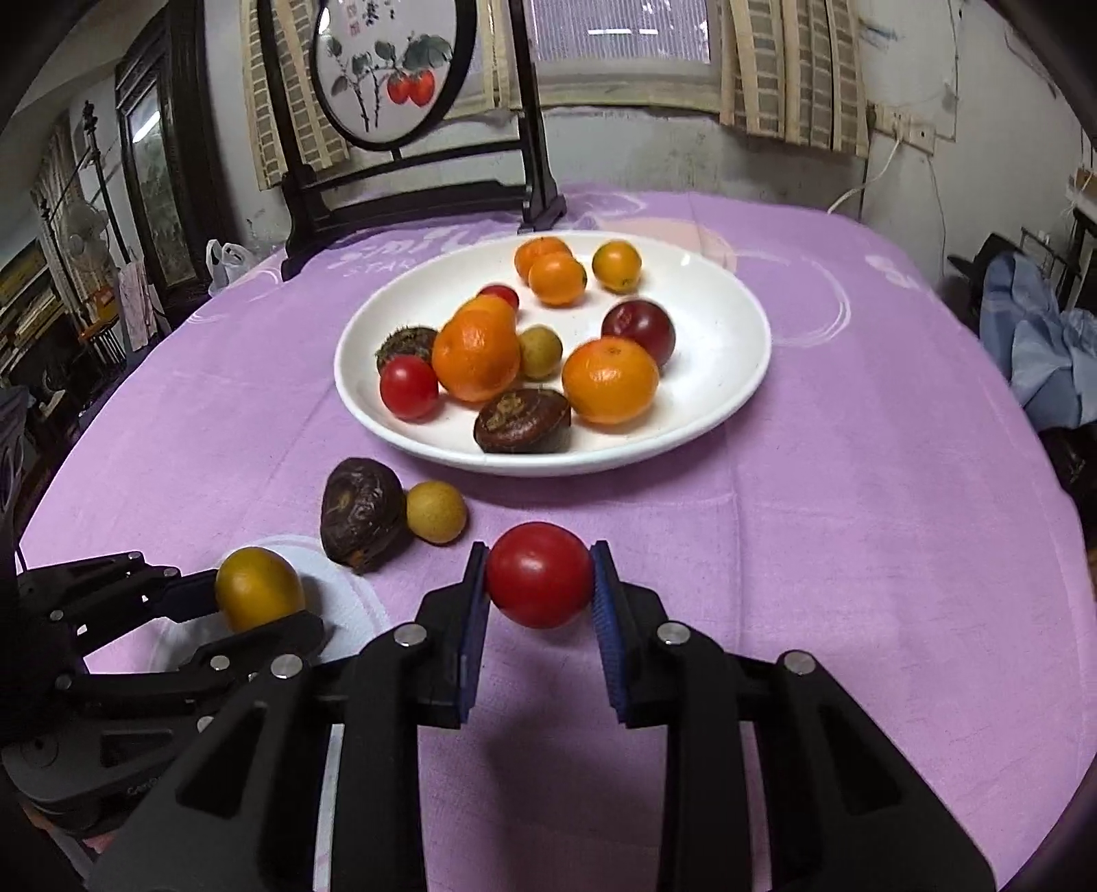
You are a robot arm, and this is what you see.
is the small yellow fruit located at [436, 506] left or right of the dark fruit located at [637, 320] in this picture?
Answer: left
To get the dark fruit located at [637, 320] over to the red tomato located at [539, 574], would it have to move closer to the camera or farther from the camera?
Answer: closer
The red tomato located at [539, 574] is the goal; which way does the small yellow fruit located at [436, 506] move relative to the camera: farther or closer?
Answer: closer
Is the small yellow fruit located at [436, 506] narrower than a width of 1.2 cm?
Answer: no
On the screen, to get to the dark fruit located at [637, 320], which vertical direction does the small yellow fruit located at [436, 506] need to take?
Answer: up
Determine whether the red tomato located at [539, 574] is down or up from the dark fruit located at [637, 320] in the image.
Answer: down
